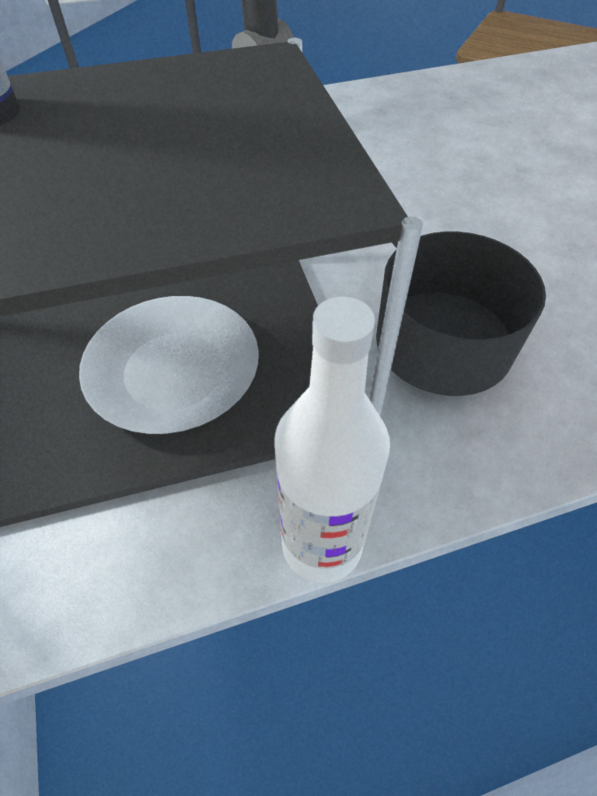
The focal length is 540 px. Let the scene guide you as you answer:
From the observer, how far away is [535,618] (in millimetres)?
1164

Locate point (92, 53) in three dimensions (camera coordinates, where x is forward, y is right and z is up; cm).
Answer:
(276.4, -106.0, 177.0)

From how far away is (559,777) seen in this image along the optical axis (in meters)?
0.854

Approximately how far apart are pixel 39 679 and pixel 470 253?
61.2 centimetres

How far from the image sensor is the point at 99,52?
276.9 cm

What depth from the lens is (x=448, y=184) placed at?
2.756ft

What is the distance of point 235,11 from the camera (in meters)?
3.075

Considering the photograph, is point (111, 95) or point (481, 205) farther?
point (481, 205)

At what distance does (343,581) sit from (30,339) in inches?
17.85

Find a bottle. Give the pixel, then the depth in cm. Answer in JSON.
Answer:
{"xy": [331, 449], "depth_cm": 31.6}

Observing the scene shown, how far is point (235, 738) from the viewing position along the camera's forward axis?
3.405 ft

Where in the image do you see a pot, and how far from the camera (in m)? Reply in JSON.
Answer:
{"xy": [463, 305], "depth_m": 0.681}

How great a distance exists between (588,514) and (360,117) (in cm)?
103.8

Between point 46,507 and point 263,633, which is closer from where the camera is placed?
point 46,507

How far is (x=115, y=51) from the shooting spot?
2.774 metres

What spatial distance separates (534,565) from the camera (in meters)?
1.231

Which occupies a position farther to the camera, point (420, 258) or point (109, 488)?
point (420, 258)

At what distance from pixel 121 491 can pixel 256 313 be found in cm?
26.7

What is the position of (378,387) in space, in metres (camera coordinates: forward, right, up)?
(0.493, 0.073, 0.010)
